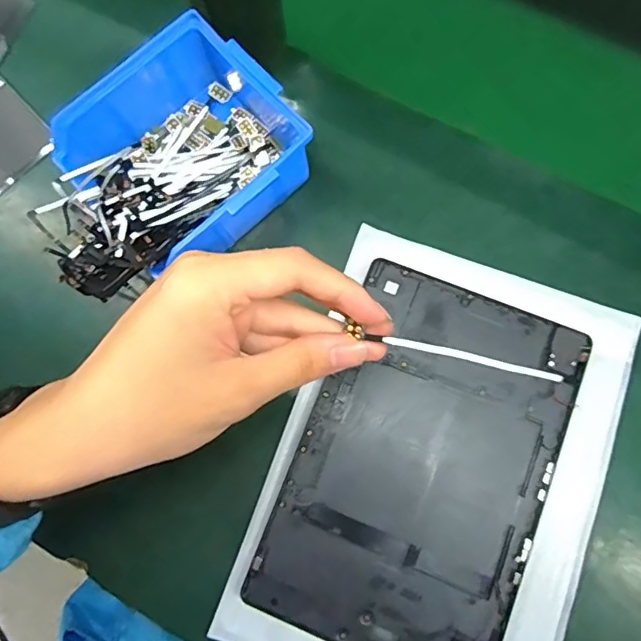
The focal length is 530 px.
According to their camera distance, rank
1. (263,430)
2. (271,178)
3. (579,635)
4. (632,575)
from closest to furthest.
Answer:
(271,178)
(263,430)
(632,575)
(579,635)

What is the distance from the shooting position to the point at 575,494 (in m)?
0.334

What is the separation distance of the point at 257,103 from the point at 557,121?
233 mm

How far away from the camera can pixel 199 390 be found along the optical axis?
8.50 inches

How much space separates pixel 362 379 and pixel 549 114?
258mm

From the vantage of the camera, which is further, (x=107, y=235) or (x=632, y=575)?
(x=632, y=575)

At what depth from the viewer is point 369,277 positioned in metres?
0.369

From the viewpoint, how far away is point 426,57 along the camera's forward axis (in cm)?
42.0

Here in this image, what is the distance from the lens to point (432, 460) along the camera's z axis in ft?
1.131

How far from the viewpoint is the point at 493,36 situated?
0.423 meters

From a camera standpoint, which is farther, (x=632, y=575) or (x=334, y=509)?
(x=632, y=575)

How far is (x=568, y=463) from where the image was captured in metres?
0.338

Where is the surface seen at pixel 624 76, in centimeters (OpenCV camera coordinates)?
(23.8, -19.1, 40.7)

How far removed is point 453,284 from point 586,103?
7.51 inches

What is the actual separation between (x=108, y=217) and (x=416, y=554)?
29.0 cm

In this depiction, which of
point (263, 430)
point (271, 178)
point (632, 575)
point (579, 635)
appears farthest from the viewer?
point (579, 635)

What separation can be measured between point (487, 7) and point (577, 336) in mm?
278

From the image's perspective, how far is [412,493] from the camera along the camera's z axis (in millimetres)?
341

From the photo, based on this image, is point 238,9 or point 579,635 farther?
point 579,635

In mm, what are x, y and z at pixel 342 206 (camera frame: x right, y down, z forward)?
(16, -82, 380)

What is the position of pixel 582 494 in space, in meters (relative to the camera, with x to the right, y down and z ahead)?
(0.165, 0.109, 0.334)

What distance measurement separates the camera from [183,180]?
0.369 meters

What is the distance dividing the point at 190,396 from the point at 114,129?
0.250 metres
